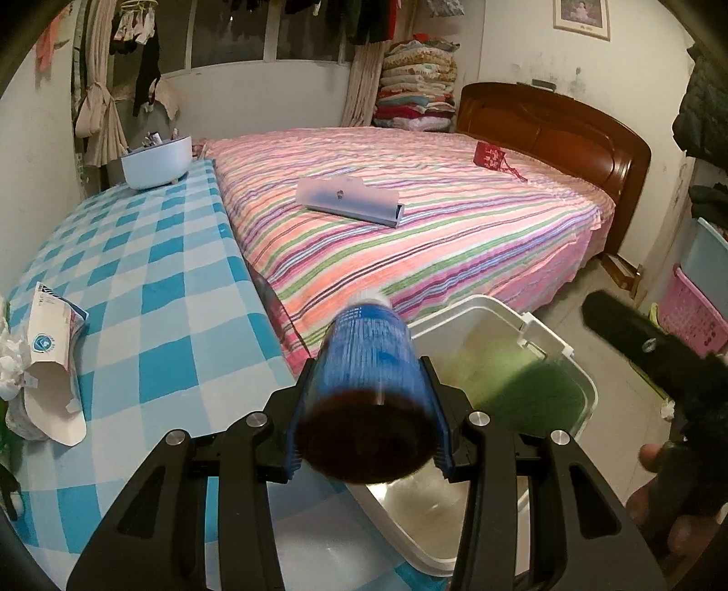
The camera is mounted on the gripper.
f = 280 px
Prompt: Can you estimate how far the point at (219, 134) is from the white bowl at (157, 162)? Answer in a sentence.
Response: Between the white bowl at (157, 162) and the point at (219, 134), the distance is 202.8 cm.

Prompt: Can you estimate how far the brown medicine bottle at (366, 387) is from the blue checked table at (150, 282)? Answer in a sentence.
Response: Between the blue checked table at (150, 282) and the brown medicine bottle at (366, 387), the distance is 31.5 cm.

Prompt: Can you estimate how far the red pouch at (492, 157) is from the white bin at (553, 339)? Answer in a sentence.
Response: Between the white bin at (553, 339) and the red pouch at (492, 157), the distance is 89.4 cm.

Prompt: Can you estimate how far the grey case at (348, 200) is from the striped bed at (432, 227)? Answer in a sentence.
Response: Between the striped bed at (432, 227) and the grey case at (348, 200), the distance is 12.8 cm.

Prompt: Can you estimate how far the point at (216, 105) is from the point at (371, 139)? Answer in a sentence.
Response: Between the point at (371, 139) and the point at (216, 105), the distance is 183.6 cm.

